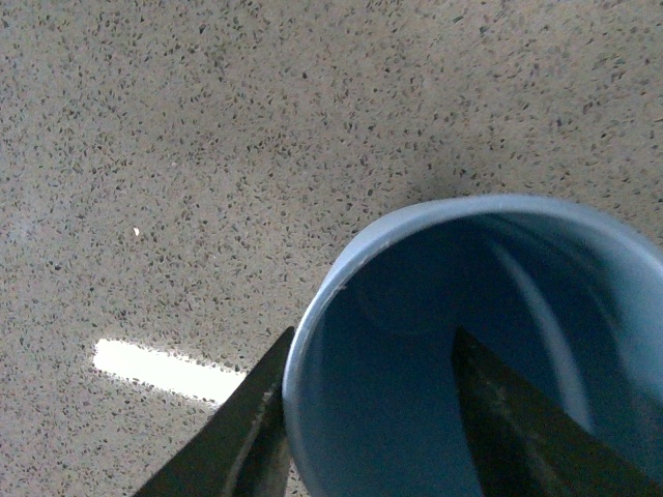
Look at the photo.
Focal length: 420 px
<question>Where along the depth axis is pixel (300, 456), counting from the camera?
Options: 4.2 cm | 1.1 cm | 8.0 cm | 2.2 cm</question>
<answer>8.0 cm</answer>
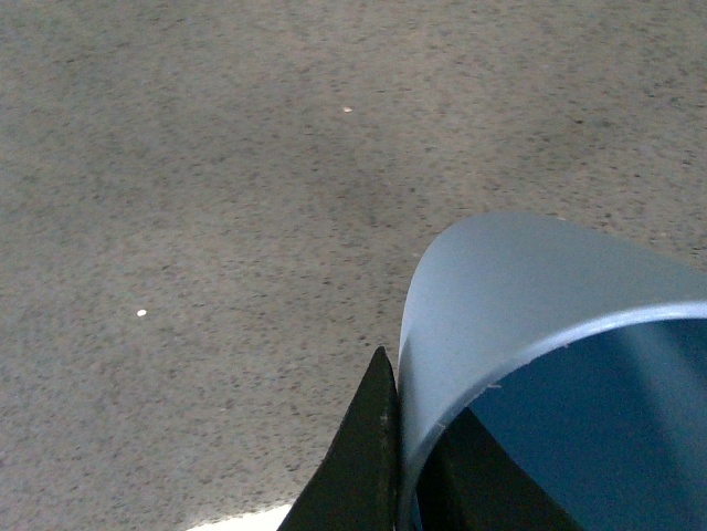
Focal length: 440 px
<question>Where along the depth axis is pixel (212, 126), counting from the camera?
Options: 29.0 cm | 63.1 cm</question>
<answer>29.0 cm</answer>
